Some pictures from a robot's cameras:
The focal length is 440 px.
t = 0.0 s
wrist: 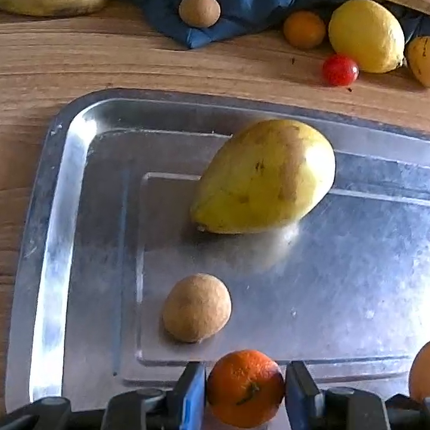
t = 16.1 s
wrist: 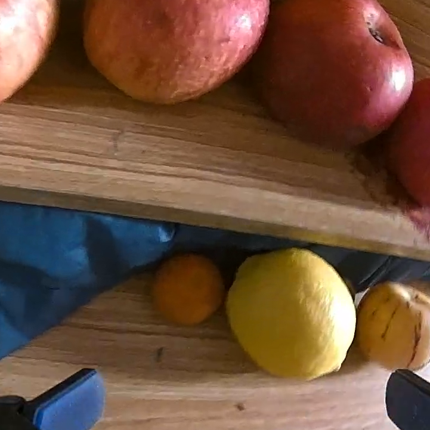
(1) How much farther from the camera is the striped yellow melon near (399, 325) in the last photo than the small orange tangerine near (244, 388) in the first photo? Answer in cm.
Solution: 7.5 centimeters
